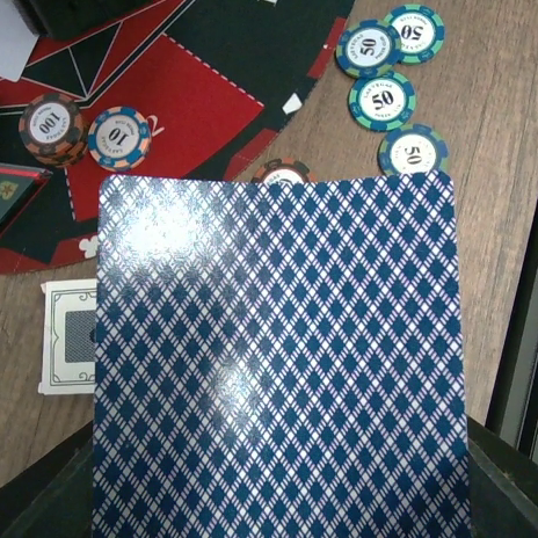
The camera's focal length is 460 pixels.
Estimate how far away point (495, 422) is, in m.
0.248
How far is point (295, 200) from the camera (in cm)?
7.6
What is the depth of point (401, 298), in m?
0.074
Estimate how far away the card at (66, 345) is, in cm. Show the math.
Physical size ≈ 6.3 cm
Edge pixels: (66, 394), (68, 281)
Apparent size = √((68 - 66)² + (394 - 281)²) = 113 px
Depth = focal length × physical size / apparent size = 460 × 6.3 / 113 = 25.6 cm
